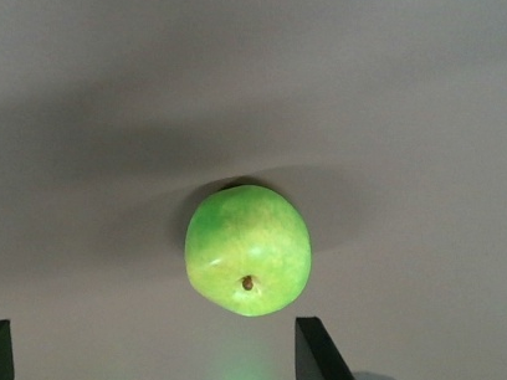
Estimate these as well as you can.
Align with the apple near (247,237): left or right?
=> right
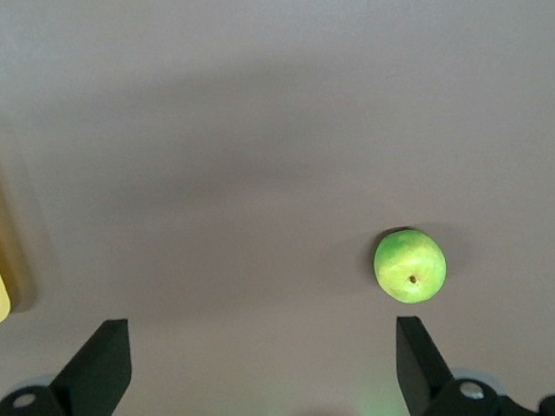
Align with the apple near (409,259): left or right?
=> right
